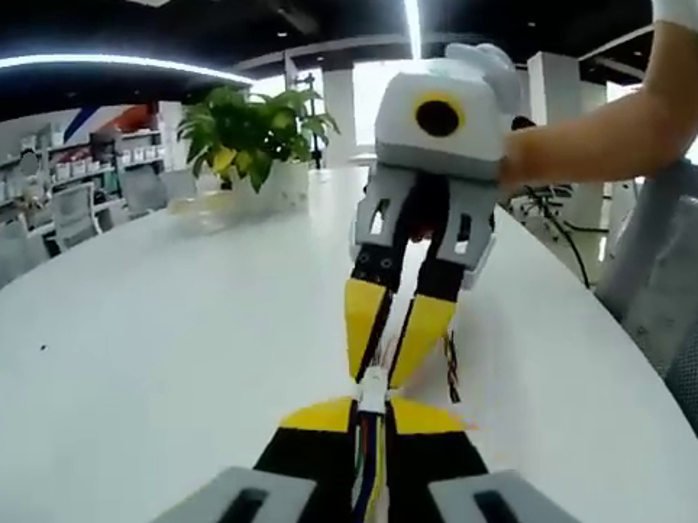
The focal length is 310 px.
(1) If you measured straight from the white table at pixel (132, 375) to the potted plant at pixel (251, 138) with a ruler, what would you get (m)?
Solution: 0.54
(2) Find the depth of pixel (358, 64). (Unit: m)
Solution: 4.94
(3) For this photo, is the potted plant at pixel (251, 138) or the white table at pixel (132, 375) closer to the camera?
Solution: white table
